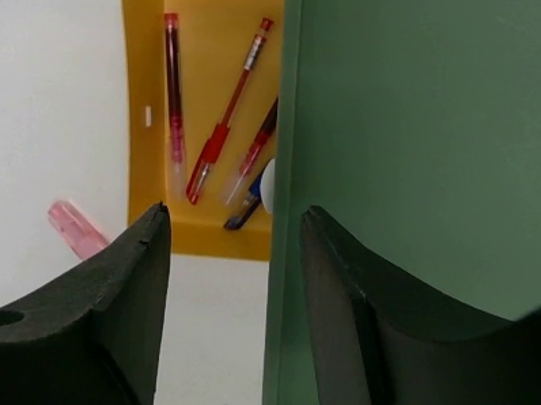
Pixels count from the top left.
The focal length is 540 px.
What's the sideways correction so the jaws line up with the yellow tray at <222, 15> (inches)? left by 0.4 inches
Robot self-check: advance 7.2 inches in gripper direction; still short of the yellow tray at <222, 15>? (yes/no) yes
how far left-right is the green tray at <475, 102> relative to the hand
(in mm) right by 74 millimetres
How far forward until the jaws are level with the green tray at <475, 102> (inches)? ~1.3 inches
